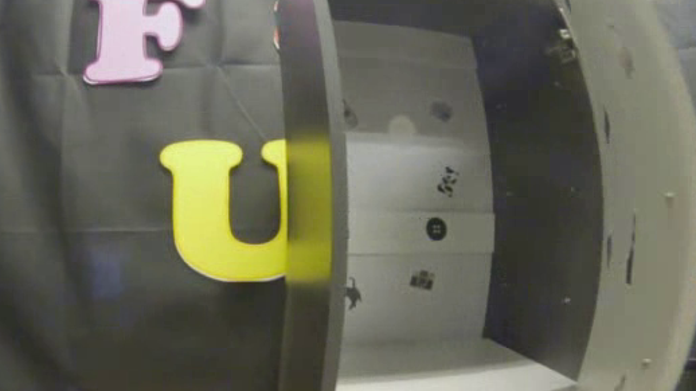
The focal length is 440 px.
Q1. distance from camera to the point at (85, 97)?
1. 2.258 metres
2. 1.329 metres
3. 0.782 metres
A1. 3. 0.782 metres

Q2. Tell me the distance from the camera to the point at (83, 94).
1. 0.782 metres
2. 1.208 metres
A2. 1. 0.782 metres

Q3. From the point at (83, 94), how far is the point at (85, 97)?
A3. 0.009 metres

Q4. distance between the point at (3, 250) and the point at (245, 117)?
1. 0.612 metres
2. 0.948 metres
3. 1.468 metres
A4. 1. 0.612 metres

